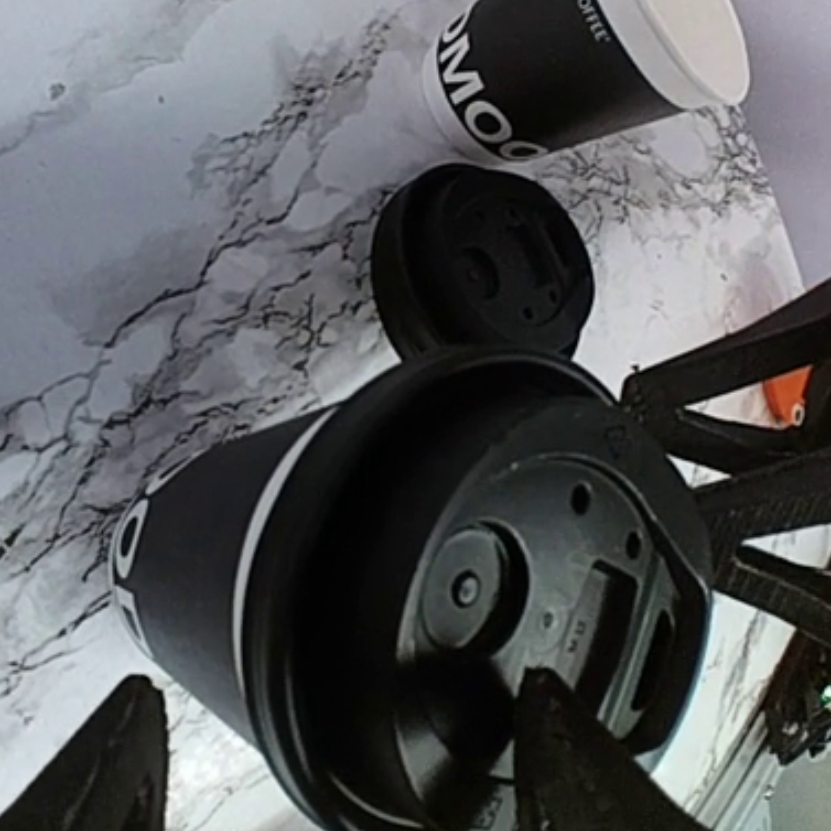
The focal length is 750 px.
**If I'm looking into the lens and want the black lid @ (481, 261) moved next to the cup, do I move it to my left or right?**
Left.

**Seen from the wrist camera, if the arm fetches the cup and brings it back to the gripper's starting point, is the trip out a move to the left?**
No.

**Seen from the wrist camera, should the robot steer its gripper right or left to retreat from the black lid?**
Left.

**If the items were numbered upward starting from the bottom of the picture, which of the black lid or the cup gets the smaller number?**
The black lid.

